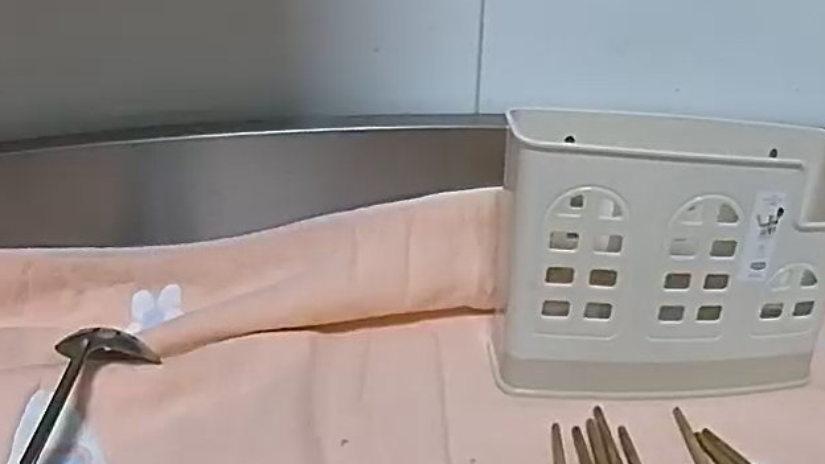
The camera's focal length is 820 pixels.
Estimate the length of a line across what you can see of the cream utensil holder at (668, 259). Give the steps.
Actual size ≈ 15.6 cm
Edges: (670, 397), (681, 117)
Size in the image = √((681 - 670)² + (397 - 117)²) = 280 px
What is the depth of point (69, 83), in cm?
42.6
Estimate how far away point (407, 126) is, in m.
0.470
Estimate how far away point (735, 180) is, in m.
0.384
